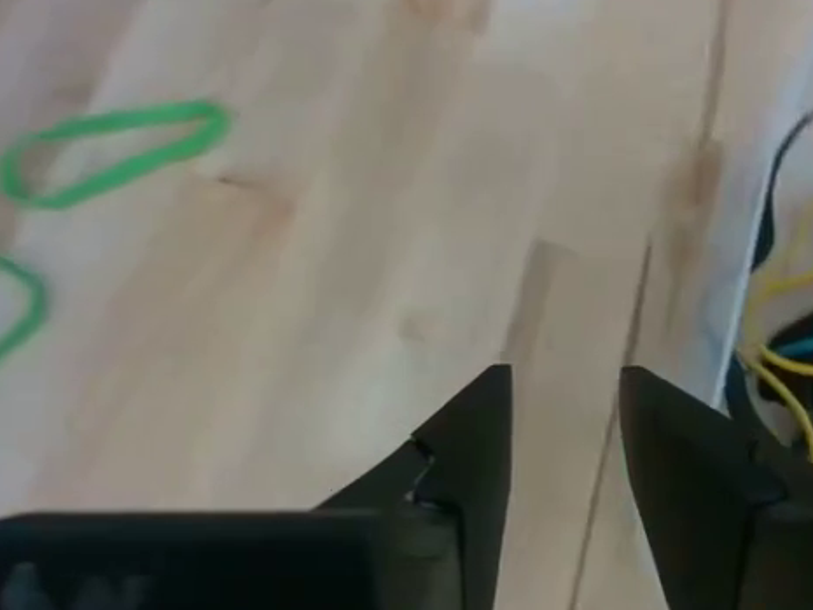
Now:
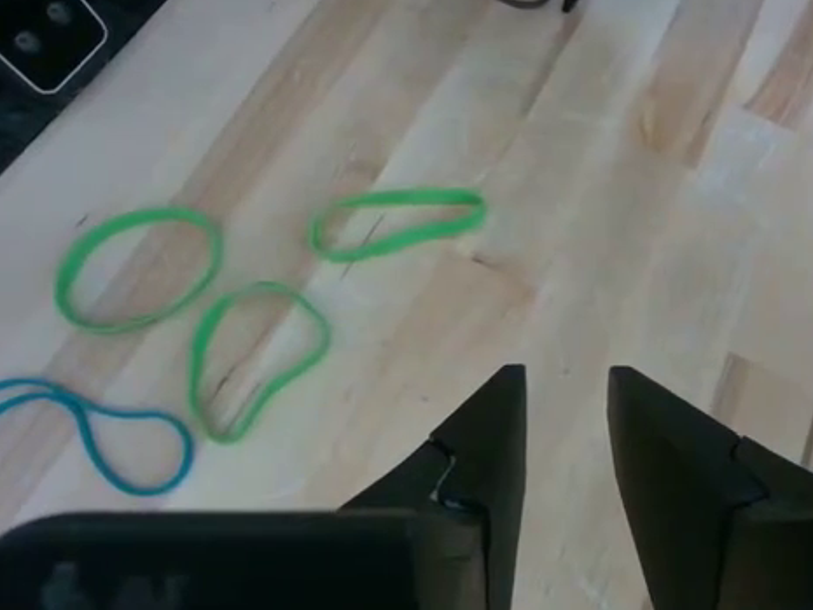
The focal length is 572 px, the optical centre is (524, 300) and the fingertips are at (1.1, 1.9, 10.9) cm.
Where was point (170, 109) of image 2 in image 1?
out of view
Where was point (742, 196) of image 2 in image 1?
[542, 56]
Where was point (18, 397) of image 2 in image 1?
out of view
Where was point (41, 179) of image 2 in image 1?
out of view
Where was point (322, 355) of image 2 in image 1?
[38, 321]
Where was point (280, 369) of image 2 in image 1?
out of view
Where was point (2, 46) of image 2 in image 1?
out of view
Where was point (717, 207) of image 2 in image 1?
[511, 74]
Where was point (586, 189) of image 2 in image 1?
[350, 79]
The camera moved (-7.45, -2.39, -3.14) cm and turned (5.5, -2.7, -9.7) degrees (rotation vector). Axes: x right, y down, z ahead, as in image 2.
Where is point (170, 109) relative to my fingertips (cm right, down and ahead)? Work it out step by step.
Match in image 1: out of view, so can't triangulate
Estimated depth ≈ 26.1 cm
Right of the camera ≈ -16.4 cm
Down from the camera ≈ -8.8 cm
From the fingertips = (right, down, depth) - fingertips = (-16.4, -8.8, 26.1) - (1.1, 1.9, 10.9) = (-17.5, -10.7, 15.2) cm
Is that point where the fingertips would close? no
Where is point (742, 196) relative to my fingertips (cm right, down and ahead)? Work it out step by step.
Match in image 1: (542, 56)
Lens distortion: small
Without the rotation = (542, 56) rotated by (-5.5, 2.7, 9.7) degrees = (603, 126)
Disparity in x = 603 - 742 = -139 px
Pixels from centre = 603 - 524 = 79 px
Depth = (focal length × move right - pixels from centre × move ahead) / disparity = (572 × (-7.45) - 79 × (-3.14)) / (-139) = (-4261.4 - (-248.06)) / (-139) = -4013.34 / (-139) = 28.9 cm
Right of the camera = (x - centre x) × depth / focal length = (742 - 524) × 28.9 / 572 = 11.0 cm
Down from the camera = (y - centre y) × depth / focal length = (196 - 300) × 28.9 / 572 = -5.3 cm
From the fingertips = (right, down, depth) - fingertips = (11.0, -5.3, 28.9) - (1.1, 1.9, 10.9) = (9.9, -7.2, 18.0) cm
Is that point where the fingertips would close? no
